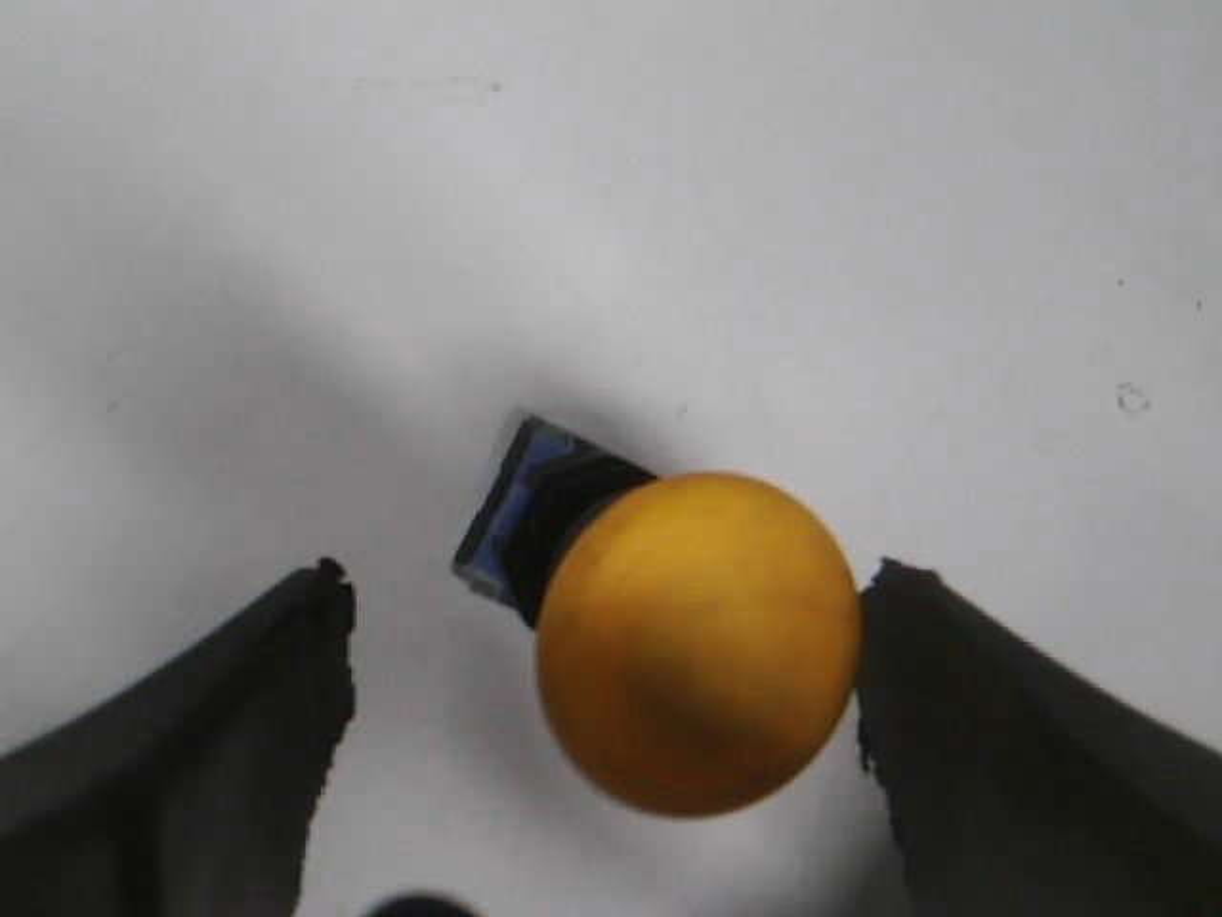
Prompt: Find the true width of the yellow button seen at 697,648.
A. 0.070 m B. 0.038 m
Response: B

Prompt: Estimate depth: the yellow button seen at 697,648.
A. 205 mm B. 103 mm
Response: B

